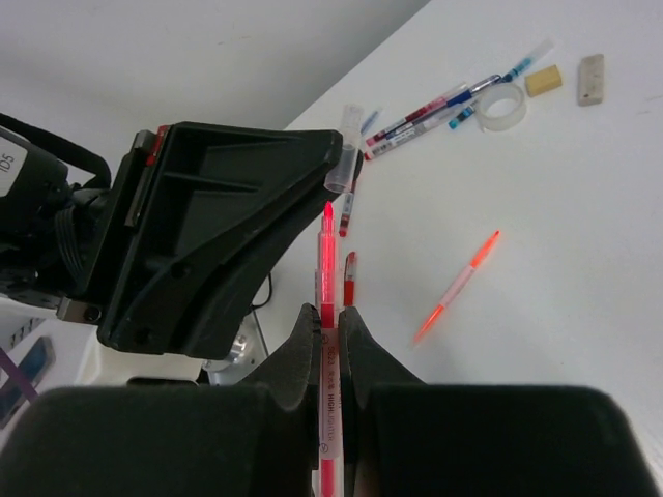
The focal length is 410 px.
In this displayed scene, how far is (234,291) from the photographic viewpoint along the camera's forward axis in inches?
7.33

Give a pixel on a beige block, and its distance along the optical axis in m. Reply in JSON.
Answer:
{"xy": [544, 80], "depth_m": 0.430}

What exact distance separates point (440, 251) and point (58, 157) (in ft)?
1.105

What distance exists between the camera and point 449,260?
1.370ft

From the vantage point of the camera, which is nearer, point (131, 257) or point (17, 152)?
point (131, 257)

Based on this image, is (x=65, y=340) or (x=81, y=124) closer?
(x=81, y=124)

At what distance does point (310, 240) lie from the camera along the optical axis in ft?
1.734

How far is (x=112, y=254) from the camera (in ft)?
0.584

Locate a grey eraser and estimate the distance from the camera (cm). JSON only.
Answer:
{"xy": [591, 80], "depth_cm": 40.3}

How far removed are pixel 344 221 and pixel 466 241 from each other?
15.3cm

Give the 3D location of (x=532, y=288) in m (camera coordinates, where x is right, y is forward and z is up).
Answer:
(0.177, 0.365, -0.033)

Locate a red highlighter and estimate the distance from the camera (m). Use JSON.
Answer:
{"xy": [327, 258], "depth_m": 0.146}

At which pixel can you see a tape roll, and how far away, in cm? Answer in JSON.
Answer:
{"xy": [502, 100], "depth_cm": 45.7}

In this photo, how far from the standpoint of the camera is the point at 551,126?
0.416m

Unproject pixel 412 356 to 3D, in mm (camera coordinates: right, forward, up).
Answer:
(75, 398, -103)

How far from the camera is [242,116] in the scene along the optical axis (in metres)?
0.716

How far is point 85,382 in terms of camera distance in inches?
7.00

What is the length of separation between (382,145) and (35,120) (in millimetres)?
514

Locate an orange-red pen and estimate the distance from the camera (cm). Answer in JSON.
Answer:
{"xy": [456, 289], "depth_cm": 39.7}

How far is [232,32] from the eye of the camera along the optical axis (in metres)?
0.612

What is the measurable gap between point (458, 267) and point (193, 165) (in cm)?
29.9

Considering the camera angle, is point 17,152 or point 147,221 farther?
point 17,152
